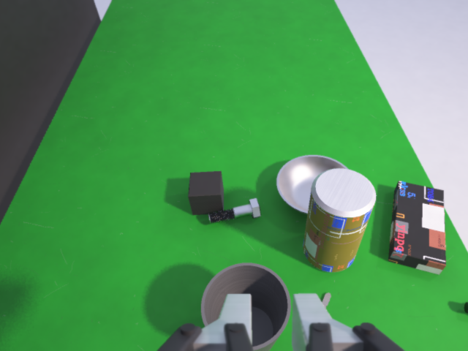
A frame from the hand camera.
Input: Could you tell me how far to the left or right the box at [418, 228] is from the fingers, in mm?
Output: Just about 206 mm right.
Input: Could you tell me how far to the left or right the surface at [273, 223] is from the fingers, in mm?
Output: Just about 25 mm right.
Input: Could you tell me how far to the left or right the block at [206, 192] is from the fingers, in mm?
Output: Just about 63 mm left.
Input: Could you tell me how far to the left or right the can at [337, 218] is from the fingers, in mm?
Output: Just about 79 mm right.
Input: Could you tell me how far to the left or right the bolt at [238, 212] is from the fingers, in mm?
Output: Just about 22 mm left.
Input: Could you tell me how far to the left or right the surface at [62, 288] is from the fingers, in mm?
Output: Just about 234 mm left.
